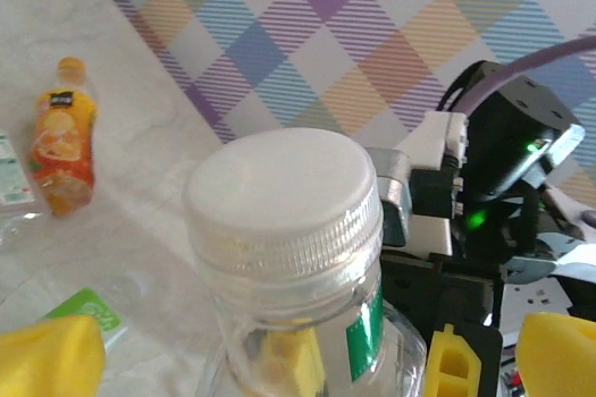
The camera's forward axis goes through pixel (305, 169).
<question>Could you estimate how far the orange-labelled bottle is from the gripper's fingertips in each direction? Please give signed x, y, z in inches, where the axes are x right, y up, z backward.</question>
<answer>(-9.1, 1.9, -12.8)</answer>
